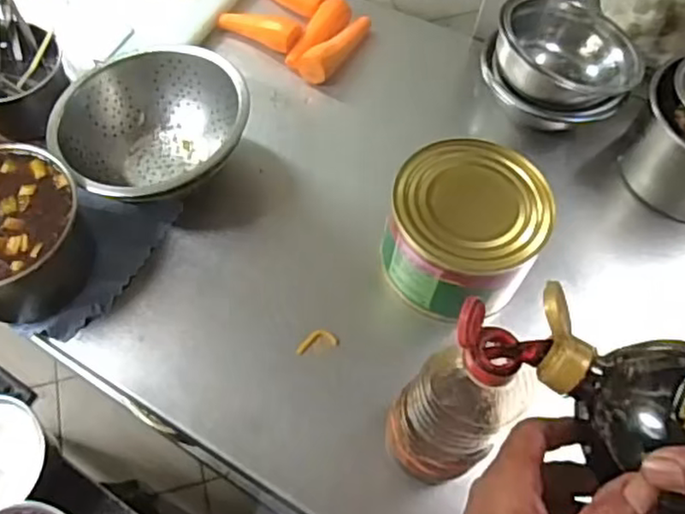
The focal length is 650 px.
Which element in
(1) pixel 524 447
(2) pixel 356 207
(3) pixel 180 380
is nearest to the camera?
(1) pixel 524 447

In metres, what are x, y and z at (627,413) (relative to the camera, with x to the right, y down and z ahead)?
(0.150, 0.083, 0.384)

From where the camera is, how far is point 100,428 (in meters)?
1.429

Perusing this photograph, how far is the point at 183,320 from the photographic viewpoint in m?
0.716

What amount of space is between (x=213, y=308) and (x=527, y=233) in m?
0.339

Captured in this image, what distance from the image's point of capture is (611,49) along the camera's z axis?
32.23 inches

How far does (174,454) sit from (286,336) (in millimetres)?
855

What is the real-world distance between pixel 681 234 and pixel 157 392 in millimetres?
625

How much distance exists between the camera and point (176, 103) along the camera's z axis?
81.6cm

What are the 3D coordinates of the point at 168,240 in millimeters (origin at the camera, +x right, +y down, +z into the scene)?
(-210, -19, 761)

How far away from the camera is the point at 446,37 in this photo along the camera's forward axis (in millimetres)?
962

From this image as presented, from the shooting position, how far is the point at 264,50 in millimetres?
892

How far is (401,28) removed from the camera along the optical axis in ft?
3.101

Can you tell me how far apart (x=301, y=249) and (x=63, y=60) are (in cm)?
40.7

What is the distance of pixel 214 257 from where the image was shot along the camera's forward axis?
753 millimetres

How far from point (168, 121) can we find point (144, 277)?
22.2 centimetres

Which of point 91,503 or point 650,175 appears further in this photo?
point 650,175

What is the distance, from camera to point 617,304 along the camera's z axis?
765mm

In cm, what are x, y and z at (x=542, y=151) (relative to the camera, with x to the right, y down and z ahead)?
(25.1, -13.6, 86.4)

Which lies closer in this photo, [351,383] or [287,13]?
[351,383]

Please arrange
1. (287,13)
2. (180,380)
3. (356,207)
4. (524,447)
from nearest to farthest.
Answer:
(524,447)
(180,380)
(356,207)
(287,13)

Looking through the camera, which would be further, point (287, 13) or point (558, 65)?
point (287, 13)

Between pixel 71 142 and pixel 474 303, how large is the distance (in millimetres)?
548
